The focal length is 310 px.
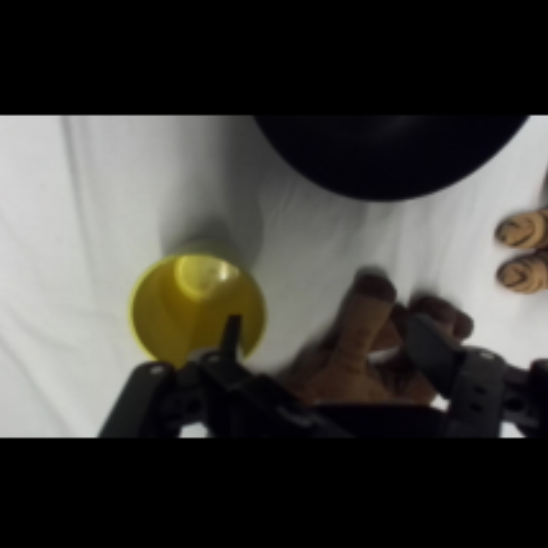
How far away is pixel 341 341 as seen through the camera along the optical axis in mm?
248

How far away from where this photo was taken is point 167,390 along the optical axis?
0.317 ft

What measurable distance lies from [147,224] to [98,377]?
5.91 inches

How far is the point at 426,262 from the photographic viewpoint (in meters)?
0.265

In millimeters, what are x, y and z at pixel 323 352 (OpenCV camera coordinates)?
(43, 67, 263)

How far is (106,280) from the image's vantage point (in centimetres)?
24.8

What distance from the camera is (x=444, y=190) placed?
0.812 ft

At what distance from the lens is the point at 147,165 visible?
0.225 metres

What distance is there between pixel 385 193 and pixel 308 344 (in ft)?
0.496

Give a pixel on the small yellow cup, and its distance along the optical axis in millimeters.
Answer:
(195,306), 247 millimeters

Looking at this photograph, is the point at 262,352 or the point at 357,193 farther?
the point at 262,352

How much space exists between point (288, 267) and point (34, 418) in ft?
0.900

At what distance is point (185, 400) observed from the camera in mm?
98

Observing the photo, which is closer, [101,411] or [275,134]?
[275,134]

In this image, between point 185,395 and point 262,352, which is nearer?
point 185,395

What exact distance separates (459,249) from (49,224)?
32.7 cm

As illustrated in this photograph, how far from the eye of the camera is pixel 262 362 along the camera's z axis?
28.3 centimetres

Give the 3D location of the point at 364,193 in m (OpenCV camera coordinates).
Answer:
(0.053, -0.048, 0.184)
